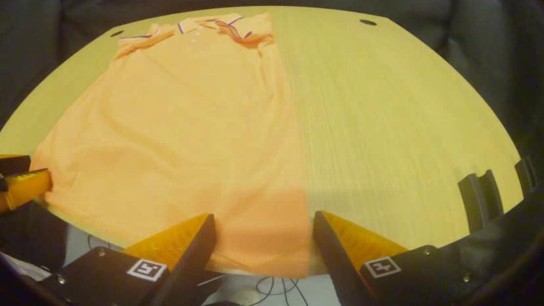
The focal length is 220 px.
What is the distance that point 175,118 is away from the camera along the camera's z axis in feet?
0.720

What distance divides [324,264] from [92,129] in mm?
307

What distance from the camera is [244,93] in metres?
0.247

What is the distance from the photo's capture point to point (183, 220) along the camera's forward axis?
0.507ft

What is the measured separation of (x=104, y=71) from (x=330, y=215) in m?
0.463

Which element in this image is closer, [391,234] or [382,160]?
[391,234]

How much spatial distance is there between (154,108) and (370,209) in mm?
268

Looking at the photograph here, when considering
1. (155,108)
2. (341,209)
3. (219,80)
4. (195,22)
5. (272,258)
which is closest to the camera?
(272,258)

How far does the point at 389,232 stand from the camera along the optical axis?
0.484ft

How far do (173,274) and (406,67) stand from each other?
0.432 meters

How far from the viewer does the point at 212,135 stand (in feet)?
0.679

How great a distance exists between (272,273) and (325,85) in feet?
0.809

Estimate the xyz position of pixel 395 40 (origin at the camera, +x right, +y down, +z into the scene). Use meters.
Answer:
(0.308, -0.295, 0.376)

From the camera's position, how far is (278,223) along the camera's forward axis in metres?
0.157

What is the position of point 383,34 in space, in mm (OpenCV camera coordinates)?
(286, -323, 393)

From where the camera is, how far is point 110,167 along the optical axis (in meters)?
0.175

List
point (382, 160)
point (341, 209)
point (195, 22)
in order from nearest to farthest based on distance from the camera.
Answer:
point (341, 209), point (382, 160), point (195, 22)

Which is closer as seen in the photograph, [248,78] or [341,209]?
[341,209]

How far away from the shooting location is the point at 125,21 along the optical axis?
522 millimetres

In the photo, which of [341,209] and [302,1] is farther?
[302,1]

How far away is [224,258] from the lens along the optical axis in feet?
0.454

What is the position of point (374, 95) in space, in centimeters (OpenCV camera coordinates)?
(13.7, -8.2, 24.8)

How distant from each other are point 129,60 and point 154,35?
0.318ft
